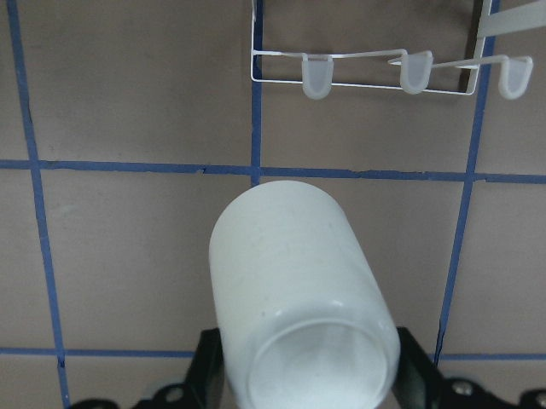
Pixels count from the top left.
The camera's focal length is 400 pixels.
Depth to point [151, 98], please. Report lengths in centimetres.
41.0 centimetres
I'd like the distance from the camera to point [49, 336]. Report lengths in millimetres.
487 millimetres
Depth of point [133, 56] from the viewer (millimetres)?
397 millimetres
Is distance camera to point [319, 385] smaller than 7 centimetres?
No
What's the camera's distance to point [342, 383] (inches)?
4.8 inches
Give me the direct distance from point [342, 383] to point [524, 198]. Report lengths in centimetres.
42.4 centimetres
